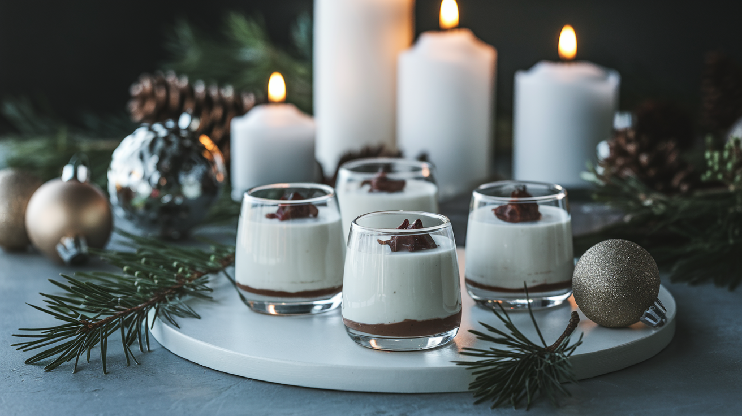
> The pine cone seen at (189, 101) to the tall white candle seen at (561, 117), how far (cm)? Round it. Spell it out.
thirty-two centimetres
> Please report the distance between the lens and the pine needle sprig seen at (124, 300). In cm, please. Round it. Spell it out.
sixty-two centimetres
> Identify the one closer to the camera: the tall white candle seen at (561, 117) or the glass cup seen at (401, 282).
the glass cup
